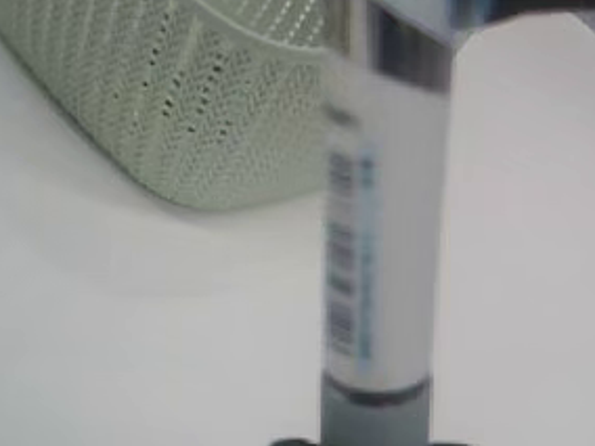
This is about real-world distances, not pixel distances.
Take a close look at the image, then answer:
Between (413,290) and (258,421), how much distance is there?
10.16 inches

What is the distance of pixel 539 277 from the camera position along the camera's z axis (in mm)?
482

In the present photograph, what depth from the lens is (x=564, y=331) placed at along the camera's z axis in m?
0.456

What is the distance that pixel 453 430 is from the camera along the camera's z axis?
0.381 m

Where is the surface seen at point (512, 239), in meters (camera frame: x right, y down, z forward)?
(0.105, 0.008, 0.496)

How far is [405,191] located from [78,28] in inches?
12.61

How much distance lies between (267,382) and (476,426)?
86 mm

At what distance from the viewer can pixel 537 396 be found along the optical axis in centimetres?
41.6

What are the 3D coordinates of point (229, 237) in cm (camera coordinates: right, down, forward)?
(-2.7, 0.6, 41.2)

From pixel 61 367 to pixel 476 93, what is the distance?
1.130 feet

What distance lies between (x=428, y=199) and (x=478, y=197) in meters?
0.427

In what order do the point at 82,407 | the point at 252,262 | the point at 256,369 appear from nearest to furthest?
the point at 82,407 → the point at 256,369 → the point at 252,262

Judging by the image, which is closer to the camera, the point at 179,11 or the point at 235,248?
the point at 179,11

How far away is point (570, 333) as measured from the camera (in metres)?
0.457

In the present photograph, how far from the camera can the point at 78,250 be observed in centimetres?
37.4

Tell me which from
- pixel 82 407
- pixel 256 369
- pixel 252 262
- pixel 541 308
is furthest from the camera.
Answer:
pixel 541 308

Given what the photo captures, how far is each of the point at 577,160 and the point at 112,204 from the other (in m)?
0.301

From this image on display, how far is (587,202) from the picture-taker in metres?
0.556

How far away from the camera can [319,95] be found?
0.377 m

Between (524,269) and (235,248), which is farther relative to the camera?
(524,269)

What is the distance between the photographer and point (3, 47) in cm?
44.6

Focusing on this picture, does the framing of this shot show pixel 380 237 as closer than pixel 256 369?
Yes

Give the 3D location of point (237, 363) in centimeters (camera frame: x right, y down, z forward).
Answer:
(-2.1, 5.0, 36.3)
